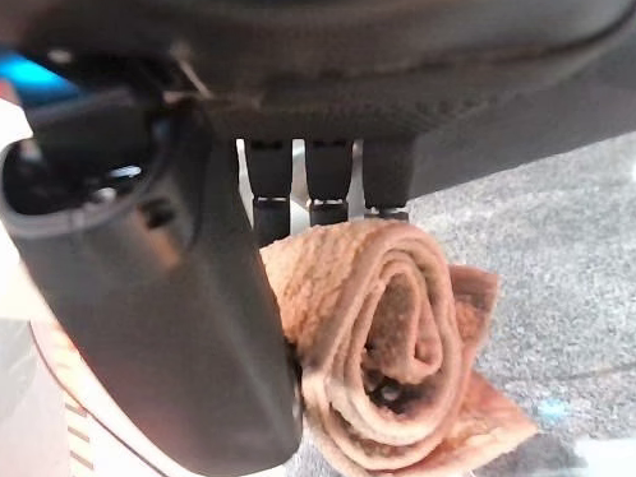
From this vantage point, how far off is the surface at (65, 293)? It's roughly 5.9 cm from the lens.
Which is closer to where the photo was taken from, the surface at (377, 146) or the surface at (230, 195)? That's the surface at (230, 195).
distance camera the surface at (630, 453) The surface at (630, 453) sits about 36.9 cm away.
Estimate the camera's range to the surface at (252, 367). Roughly 7.8 cm.
Can you tell how far the surface at (231, 172) is from the camera? 7.3 cm from the camera.
What's the distance between the surface at (377, 146) and the surface at (252, 367)? Straight line: 6.6 cm.
For this image, determine the depth of the surface at (222, 170). About 7.0 cm.
